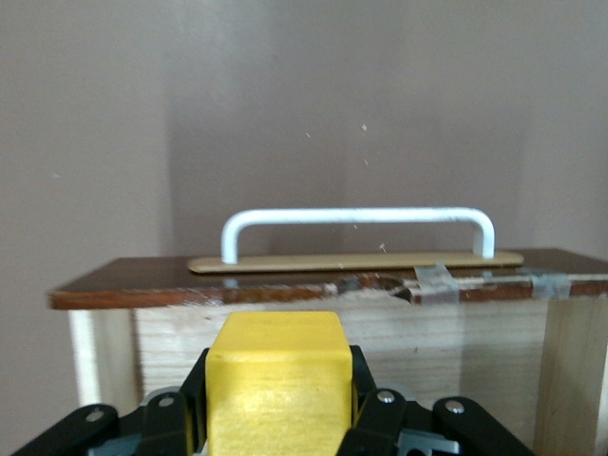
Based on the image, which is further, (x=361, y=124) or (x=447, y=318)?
(x=361, y=124)

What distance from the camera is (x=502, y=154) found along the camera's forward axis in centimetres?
37.0

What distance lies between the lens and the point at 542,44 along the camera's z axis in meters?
0.350

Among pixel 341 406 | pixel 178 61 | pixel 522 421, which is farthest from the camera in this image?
pixel 178 61

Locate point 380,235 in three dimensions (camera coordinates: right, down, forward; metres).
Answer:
(0.076, 0.006, 0.377)

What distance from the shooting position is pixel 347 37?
0.334 m

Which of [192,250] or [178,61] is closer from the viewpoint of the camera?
[178,61]

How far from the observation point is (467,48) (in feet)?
1.132

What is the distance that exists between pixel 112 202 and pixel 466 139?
349 mm

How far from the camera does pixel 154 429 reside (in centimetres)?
9.8

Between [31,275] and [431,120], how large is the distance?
0.415 m

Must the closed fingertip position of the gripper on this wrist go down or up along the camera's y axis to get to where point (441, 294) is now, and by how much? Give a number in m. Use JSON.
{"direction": "up", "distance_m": 0.026}

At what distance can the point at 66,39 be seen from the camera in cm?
31.5

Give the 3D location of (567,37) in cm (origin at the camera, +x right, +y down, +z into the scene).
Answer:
(25.1, -18.5, 35.1)

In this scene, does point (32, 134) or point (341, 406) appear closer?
point (341, 406)

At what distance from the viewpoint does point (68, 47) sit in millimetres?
316

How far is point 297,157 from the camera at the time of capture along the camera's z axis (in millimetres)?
352

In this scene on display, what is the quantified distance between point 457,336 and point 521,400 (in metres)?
0.078

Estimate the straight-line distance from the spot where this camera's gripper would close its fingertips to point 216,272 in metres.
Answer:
0.070

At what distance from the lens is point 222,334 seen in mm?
138

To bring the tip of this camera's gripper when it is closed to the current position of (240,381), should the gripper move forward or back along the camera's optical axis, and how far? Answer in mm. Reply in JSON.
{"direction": "back", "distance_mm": 42}

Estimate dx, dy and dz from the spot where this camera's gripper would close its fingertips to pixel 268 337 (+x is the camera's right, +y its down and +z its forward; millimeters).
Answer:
(-3, -20, -28)

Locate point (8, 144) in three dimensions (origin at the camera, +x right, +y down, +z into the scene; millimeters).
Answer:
(-269, -76, 328)

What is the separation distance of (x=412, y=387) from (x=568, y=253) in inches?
5.74

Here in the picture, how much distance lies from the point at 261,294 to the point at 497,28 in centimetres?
34.1

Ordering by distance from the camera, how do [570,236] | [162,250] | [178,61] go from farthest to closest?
1. [570,236]
2. [162,250]
3. [178,61]

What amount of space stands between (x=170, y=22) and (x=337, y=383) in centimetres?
33.1
